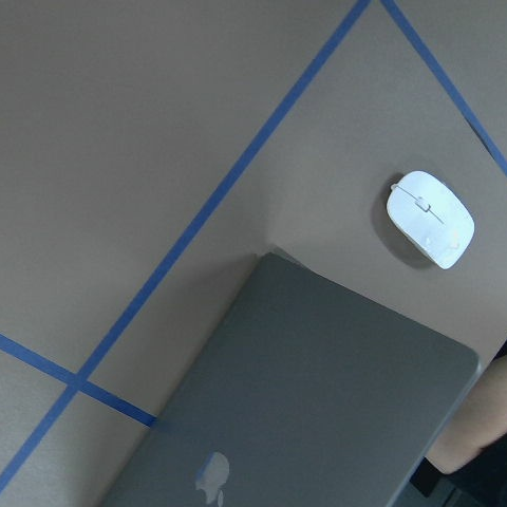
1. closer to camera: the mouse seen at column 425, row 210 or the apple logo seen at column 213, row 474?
the apple logo
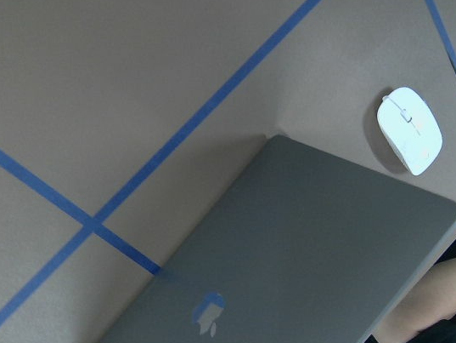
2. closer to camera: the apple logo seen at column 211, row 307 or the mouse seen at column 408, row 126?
the apple logo
